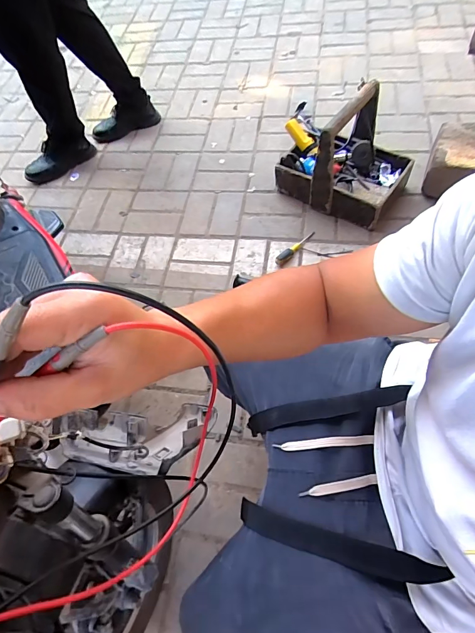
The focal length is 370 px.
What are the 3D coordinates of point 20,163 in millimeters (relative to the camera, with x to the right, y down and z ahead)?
(-834, -589, 1403)

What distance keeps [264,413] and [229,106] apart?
4.530 feet

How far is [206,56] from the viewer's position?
67.67 inches

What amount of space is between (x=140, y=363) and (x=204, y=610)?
46.3cm

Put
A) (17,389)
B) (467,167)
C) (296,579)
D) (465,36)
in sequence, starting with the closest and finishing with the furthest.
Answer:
(17,389)
(296,579)
(467,167)
(465,36)

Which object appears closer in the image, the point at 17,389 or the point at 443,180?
the point at 17,389

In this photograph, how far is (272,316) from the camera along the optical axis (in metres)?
0.340

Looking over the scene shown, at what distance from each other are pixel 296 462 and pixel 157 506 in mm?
302

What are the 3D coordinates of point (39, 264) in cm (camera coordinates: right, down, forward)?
(-41.2, -10.7, 75.9)

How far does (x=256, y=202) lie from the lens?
1.211 m

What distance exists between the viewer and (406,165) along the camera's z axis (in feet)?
3.521

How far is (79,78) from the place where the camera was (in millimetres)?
1553

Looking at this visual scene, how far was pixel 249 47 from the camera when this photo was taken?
5.679 ft

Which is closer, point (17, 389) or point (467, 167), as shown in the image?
point (17, 389)

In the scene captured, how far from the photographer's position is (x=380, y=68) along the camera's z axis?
1.506 metres

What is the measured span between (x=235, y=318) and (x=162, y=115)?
1457 millimetres

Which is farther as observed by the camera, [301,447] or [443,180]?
[443,180]

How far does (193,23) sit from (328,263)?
2071mm

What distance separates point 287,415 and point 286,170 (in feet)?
2.711

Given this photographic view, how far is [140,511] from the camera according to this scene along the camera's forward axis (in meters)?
0.554

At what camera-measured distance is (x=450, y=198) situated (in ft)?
0.918

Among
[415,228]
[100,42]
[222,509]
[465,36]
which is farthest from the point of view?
[465,36]

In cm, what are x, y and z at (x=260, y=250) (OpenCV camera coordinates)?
(6.9, -20.0, 110.4)
